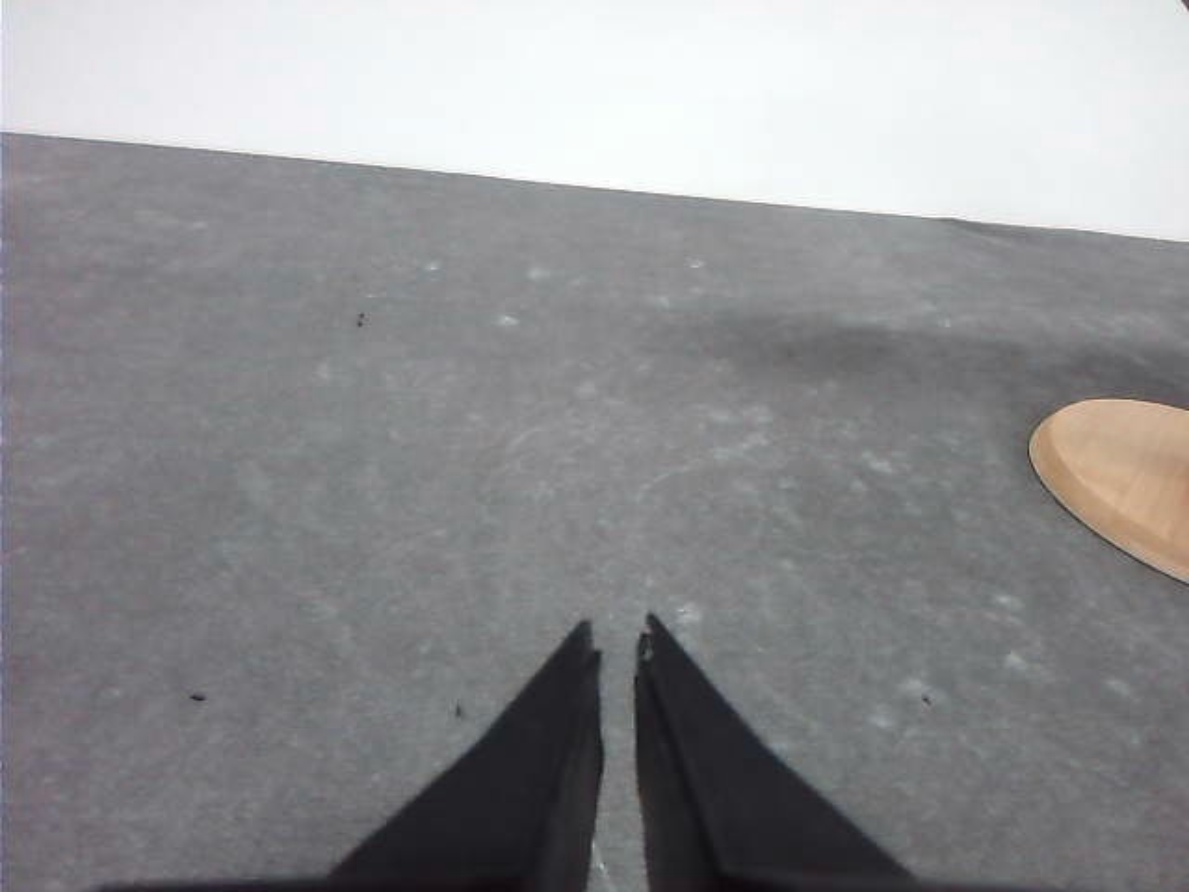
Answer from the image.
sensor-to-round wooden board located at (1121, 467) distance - 15.6 in
